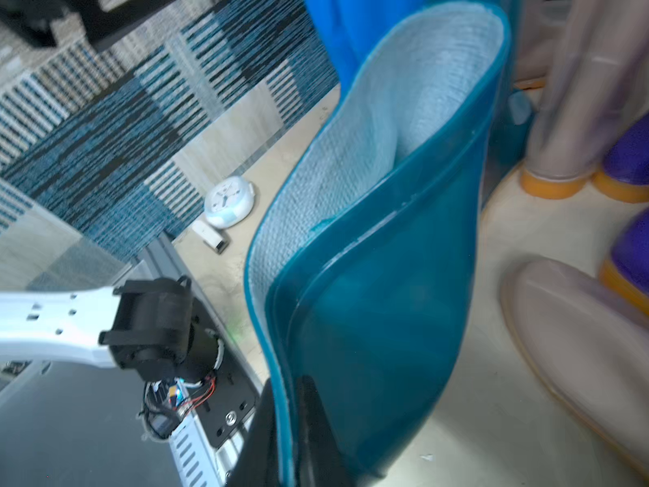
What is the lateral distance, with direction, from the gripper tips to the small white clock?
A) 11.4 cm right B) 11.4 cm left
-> B
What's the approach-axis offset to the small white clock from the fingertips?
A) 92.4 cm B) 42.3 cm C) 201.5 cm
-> B
